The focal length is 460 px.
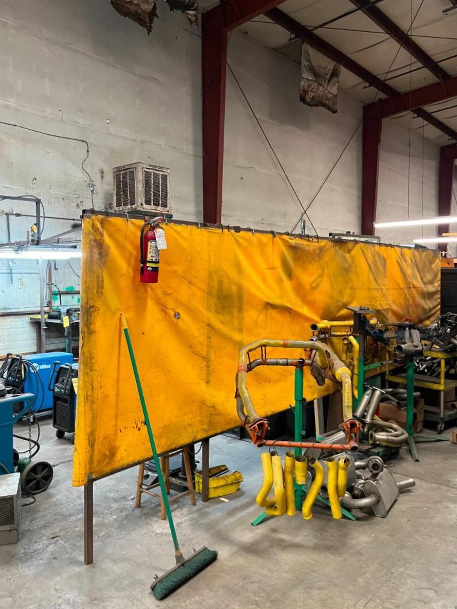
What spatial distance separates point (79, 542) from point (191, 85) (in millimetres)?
6864

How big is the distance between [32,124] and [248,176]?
406 centimetres

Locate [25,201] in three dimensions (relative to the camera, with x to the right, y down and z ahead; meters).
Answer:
(-2.59, -1.32, 5.76)

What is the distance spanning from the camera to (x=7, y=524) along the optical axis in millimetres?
2990

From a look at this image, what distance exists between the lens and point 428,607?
2.44 m

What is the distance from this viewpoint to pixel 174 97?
285 inches

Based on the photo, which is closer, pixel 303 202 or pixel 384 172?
pixel 303 202

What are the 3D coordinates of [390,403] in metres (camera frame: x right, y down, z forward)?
(1.79, 1.09, 5.09)

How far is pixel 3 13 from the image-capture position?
532 centimetres

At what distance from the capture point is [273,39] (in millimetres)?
8599

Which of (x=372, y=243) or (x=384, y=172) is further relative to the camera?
(x=384, y=172)

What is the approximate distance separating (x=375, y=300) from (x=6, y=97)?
5109 millimetres

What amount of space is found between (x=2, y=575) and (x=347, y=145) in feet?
36.1

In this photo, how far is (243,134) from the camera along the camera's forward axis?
27.6 feet

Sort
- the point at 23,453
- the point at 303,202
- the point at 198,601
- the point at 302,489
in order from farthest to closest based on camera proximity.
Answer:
the point at 303,202
the point at 23,453
the point at 302,489
the point at 198,601

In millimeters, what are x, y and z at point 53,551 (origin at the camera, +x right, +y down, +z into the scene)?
(-1113, 1567, 2915)

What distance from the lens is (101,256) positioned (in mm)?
2744

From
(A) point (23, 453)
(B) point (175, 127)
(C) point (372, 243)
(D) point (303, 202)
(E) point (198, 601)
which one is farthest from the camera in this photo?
(D) point (303, 202)

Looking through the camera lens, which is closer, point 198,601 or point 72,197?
point 198,601

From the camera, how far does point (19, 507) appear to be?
3.16m

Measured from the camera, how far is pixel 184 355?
130 inches

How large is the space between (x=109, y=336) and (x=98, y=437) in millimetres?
617

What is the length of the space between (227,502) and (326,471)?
0.81m
